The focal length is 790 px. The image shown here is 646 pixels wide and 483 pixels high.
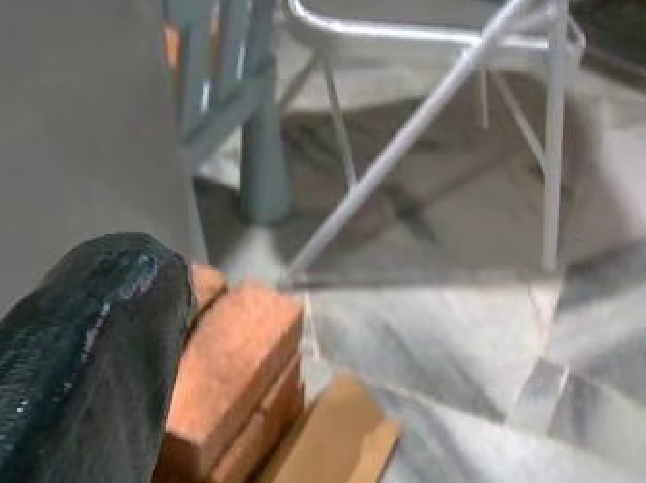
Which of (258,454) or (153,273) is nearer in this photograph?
(153,273)

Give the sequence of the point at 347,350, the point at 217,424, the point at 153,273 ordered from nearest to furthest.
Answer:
1. the point at 153,273
2. the point at 217,424
3. the point at 347,350

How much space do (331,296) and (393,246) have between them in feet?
0.495

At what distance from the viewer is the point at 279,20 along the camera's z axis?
1.020 metres

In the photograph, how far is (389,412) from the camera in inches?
39.75

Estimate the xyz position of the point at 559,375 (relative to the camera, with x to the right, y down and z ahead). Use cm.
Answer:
(33.0, 18.7, 106.4)

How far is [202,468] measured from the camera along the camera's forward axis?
0.780 m

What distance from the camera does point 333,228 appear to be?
108.6 centimetres

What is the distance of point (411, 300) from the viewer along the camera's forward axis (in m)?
1.154

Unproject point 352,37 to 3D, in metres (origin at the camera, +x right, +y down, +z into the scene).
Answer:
(0.037, -0.240, 0.915)

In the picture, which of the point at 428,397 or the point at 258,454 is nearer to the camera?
the point at 258,454

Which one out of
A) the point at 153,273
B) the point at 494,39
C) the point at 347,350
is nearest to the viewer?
the point at 153,273

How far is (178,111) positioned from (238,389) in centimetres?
32.5

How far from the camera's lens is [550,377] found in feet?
3.479

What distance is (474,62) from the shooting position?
928 mm

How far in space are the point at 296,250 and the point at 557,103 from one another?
458 mm

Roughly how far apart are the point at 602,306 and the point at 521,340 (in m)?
0.158

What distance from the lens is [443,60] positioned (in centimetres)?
94.7

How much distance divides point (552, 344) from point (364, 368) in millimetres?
277

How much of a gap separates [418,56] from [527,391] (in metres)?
0.468

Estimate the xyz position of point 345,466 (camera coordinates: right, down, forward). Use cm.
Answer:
(2.8, 26.3, 91.6)

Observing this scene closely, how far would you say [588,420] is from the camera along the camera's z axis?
3.324ft

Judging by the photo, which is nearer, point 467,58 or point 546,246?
point 467,58
